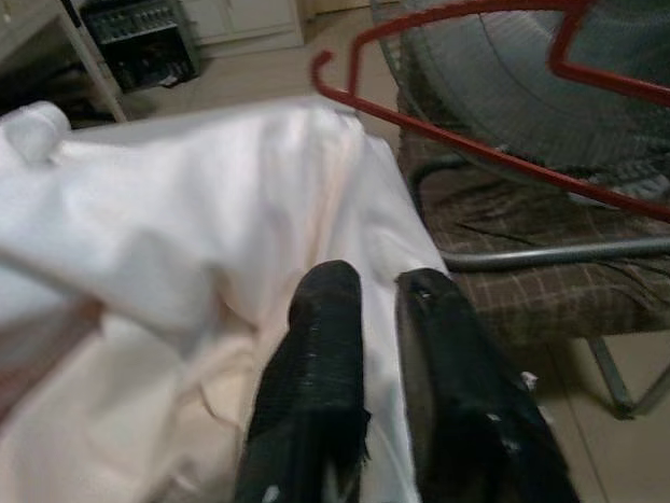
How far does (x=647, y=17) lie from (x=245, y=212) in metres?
0.45

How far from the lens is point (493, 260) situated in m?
0.56

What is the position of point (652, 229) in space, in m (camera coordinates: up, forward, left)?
(0.029, 0.578, -0.426)

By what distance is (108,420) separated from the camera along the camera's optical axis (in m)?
0.11

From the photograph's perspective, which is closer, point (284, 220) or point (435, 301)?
point (435, 301)

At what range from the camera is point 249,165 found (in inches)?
5.91

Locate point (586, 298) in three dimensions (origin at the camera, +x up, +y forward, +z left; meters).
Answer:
(-0.058, 0.526, -0.306)

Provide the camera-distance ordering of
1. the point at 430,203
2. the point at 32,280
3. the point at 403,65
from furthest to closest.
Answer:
1. the point at 430,203
2. the point at 403,65
3. the point at 32,280

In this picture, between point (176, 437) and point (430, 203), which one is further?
point (430, 203)

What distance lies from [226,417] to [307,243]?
5.8cm

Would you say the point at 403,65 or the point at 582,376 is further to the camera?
the point at 582,376

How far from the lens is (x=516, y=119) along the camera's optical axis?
0.46 meters

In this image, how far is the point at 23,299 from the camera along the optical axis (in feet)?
0.36

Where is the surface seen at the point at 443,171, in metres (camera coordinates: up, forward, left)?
(0.132, 0.725, -0.180)

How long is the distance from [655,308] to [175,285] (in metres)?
0.60

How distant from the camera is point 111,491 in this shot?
0.11 meters

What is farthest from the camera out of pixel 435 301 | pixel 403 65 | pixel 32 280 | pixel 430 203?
pixel 430 203

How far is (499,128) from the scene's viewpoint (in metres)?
0.47

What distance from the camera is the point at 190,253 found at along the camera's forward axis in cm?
12.1

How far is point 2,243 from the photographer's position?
0.11 metres

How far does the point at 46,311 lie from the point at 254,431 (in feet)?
0.25

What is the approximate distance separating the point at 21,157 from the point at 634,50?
1.633ft

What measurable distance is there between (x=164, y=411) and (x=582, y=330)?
0.56 metres
